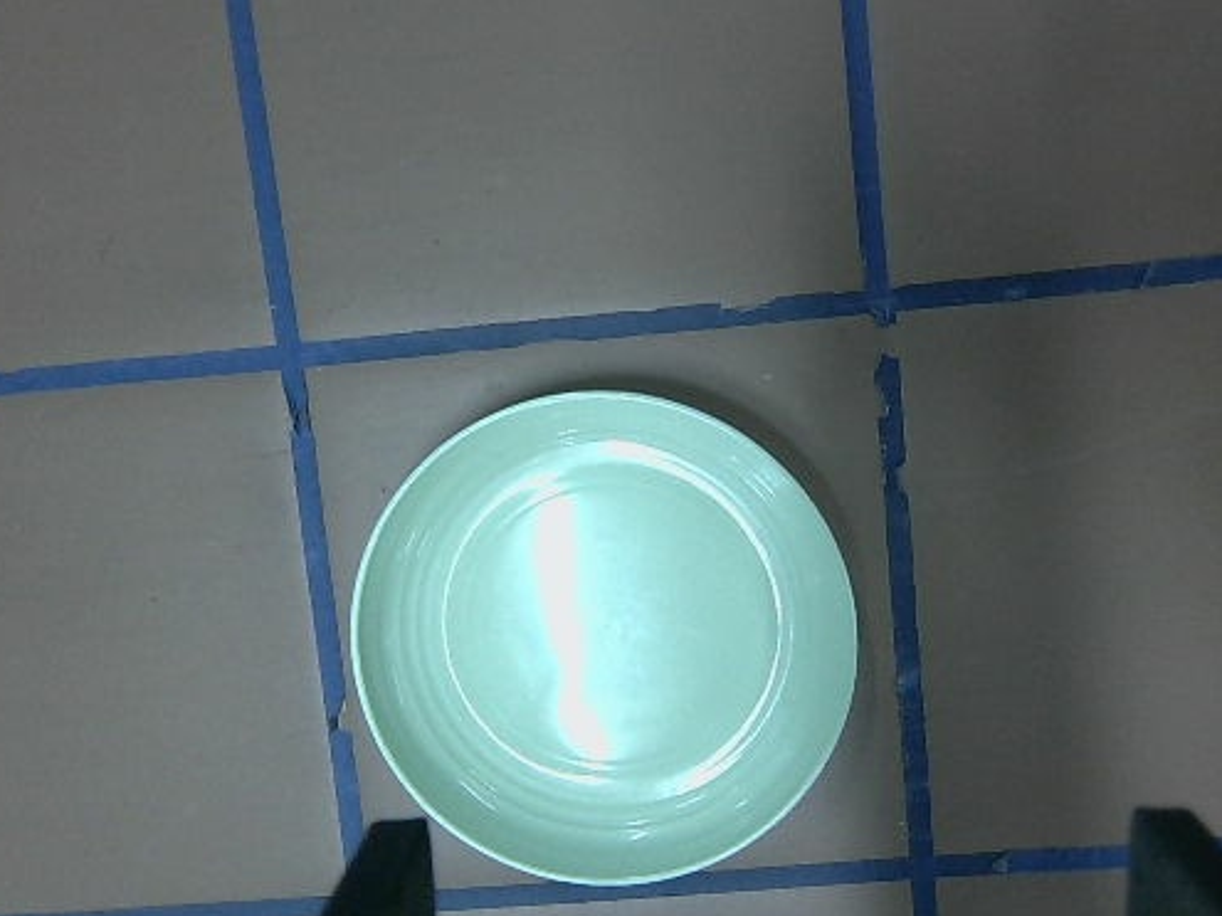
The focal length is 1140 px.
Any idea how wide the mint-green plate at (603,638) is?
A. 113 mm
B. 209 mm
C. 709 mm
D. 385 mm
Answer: B
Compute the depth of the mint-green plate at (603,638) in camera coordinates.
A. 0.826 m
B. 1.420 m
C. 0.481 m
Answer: C
